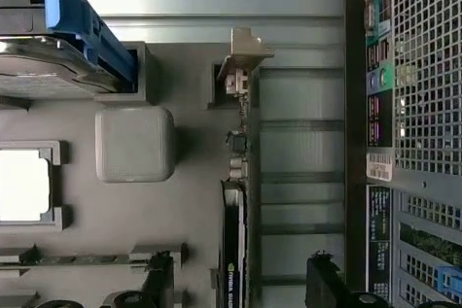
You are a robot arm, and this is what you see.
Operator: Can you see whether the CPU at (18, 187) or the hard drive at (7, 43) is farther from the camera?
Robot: CPU
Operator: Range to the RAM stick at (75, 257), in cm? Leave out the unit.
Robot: 27.6
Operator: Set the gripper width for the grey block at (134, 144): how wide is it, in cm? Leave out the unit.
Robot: 3.0
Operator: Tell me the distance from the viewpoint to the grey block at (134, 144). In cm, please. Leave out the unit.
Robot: 14.4
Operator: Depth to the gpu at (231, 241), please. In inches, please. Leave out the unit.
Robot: 8.3
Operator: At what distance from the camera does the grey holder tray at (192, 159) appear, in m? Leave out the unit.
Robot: 0.286
